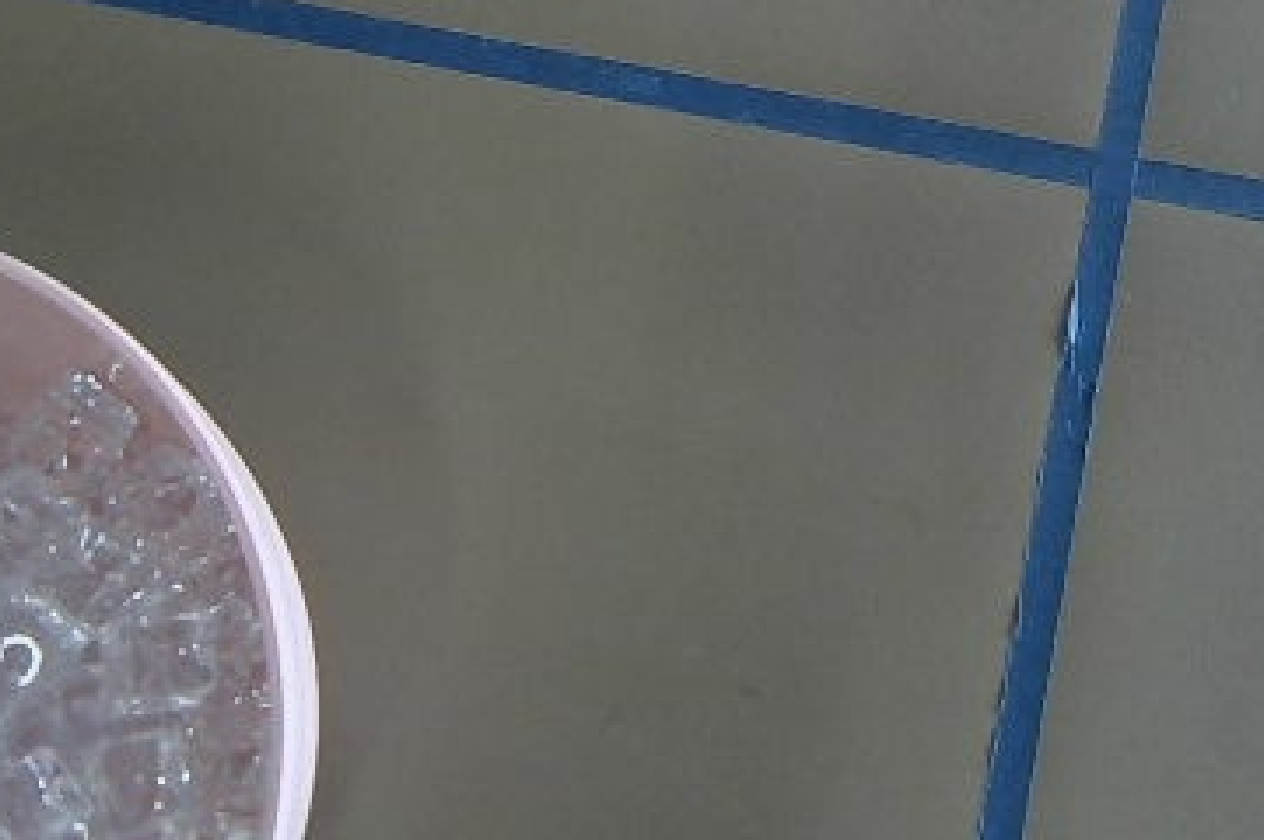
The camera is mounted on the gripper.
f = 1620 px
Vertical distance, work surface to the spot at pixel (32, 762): 5 centimetres
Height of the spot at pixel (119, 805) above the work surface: 4 centimetres
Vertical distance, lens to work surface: 39 centimetres
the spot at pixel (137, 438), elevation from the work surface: 4 centimetres
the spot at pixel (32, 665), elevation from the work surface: 5 centimetres
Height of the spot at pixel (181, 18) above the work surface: 0 centimetres
